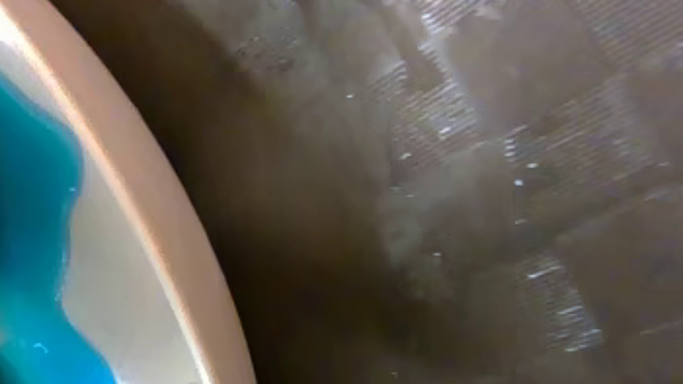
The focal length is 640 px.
Compute the depth of the surface at <502, 88> in camera coordinates. Answer: 7.0 cm.
does the surface at <172, 133> exceed 5 cm in distance from the camera Answer: Yes.
Let me know the depth of the surface at <670, 199>. Answer: 6.7 cm.
I'd like the distance from the camera to the surface at <451, 102>. Answer: 7.2 cm.
Work out how far the surface at <313, 307> is from the camera's viewpoint. Answer: 8.6 cm.
